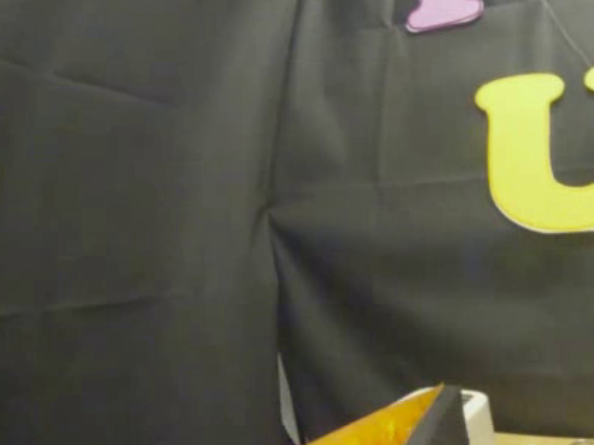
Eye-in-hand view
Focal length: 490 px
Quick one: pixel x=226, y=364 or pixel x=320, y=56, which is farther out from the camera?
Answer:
Pixel x=320, y=56.
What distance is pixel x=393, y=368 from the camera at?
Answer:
~38.0 inches.
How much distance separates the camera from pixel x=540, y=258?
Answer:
~29.7 inches.
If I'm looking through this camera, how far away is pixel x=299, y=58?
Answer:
~47.1 inches.
